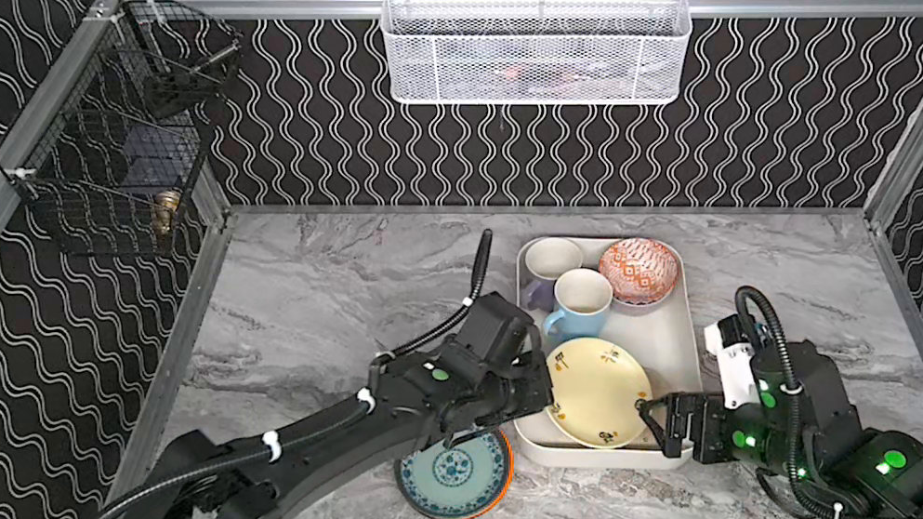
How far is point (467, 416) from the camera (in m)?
0.650
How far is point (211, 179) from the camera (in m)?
1.195
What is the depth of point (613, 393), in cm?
92.0
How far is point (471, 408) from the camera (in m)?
0.649
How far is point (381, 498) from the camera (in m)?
0.905
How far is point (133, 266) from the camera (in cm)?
101.4
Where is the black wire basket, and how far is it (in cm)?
(114, 159), 94.8 cm
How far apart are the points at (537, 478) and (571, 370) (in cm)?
15.2
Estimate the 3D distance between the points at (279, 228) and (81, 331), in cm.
39.0
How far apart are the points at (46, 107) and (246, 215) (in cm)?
46.5
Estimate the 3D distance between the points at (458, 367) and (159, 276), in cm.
64.9
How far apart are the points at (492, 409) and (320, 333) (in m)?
0.449
